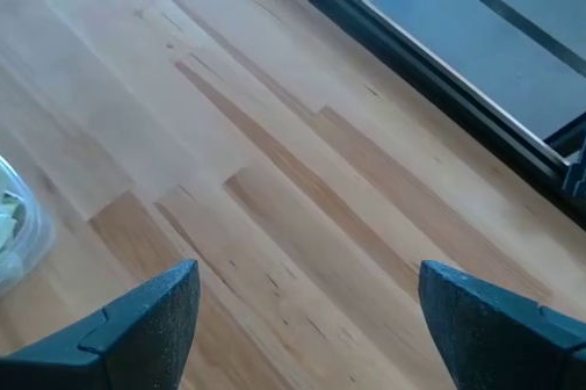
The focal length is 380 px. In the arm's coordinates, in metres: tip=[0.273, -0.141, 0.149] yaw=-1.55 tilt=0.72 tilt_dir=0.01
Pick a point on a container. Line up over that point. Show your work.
Container: pixel (42, 235)
Going straight down, the gripper lands at: (293, 320)
Gap right in the picture ≈ -0.181 m
Gap up in the picture ≈ 0.057 m
Picture right, in the arm's axes = (cos(yaw), sin(yaw)) = (cos(-1.55), sin(-1.55)) = (0.021, -1.000)
Picture up, in the arm's axes = (-sin(yaw), cos(yaw)) = (1.000, 0.021)
Move = gap right · picture right + gap up · picture up = -0.181 · (0.021, -1.000) + 0.057 · (1.000, 0.021) = (0.053, 0.182) m
Target = tip + move = (0.273, -0.141) + (0.053, 0.182) = (0.326, 0.041) m
Length of the move = √(0.053² + 0.182²) = 0.190 m
Already lined up (within 0.02 m)? 0.190 ≥ 0.02, so no
